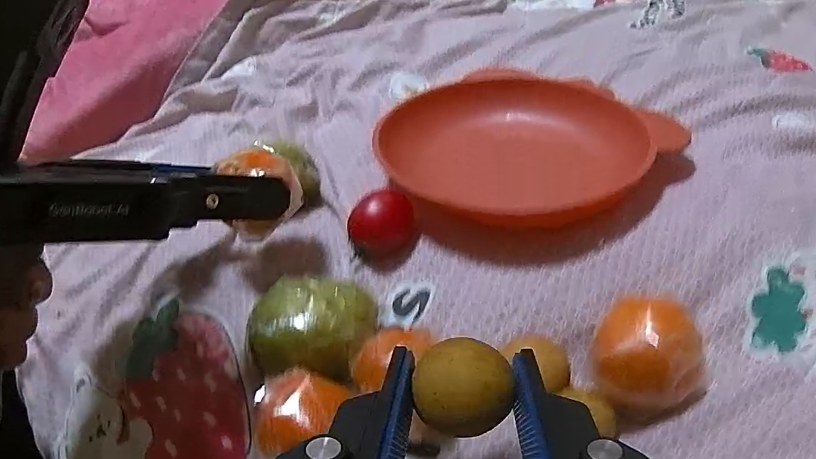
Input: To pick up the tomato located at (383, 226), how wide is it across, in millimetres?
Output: 32 millimetres
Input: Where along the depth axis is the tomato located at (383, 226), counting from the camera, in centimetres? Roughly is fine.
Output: 20 centimetres
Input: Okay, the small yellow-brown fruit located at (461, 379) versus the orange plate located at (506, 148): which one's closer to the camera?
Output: The small yellow-brown fruit
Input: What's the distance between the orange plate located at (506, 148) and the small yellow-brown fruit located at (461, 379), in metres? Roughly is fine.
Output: 0.18 metres
